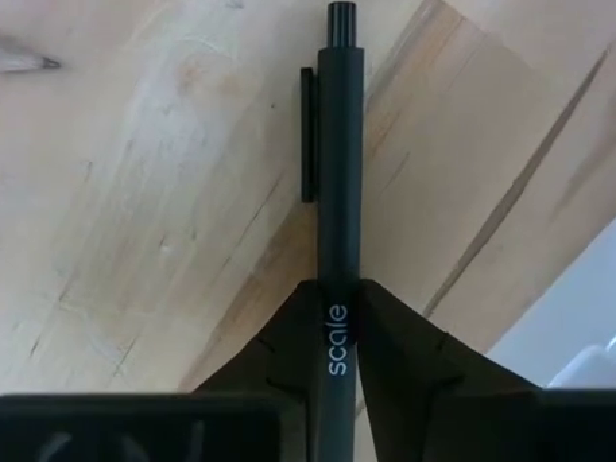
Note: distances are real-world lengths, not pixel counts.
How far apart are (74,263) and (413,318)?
78mm

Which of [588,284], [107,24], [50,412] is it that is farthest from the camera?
[588,284]

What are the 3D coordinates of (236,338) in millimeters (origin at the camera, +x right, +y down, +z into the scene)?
(-18, 27, 111)

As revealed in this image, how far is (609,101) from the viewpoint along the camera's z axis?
10.6cm

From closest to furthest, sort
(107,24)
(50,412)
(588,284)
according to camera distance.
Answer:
(50,412), (107,24), (588,284)

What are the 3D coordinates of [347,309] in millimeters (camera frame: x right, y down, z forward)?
(9, 18, 101)

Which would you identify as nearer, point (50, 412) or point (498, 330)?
point (50, 412)

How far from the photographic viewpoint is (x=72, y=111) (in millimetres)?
96

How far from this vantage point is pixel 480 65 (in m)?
0.102

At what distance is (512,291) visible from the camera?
4.50 inches

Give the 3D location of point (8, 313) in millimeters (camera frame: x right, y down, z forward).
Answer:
(-72, 20, 105)

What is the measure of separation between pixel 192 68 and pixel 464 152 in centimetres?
6.6

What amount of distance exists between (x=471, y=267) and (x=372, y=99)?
49 mm

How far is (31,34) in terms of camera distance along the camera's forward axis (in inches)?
3.63

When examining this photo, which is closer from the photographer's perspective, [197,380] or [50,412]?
[50,412]

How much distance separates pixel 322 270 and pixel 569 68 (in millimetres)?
76

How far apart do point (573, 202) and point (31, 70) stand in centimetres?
13.1

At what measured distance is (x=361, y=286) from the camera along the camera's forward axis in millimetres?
102

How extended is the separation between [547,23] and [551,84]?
0.045 ft

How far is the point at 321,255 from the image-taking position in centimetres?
10.1

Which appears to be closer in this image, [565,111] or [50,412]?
[50,412]

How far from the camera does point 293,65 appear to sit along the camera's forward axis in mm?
98

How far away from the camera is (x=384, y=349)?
3.04 inches
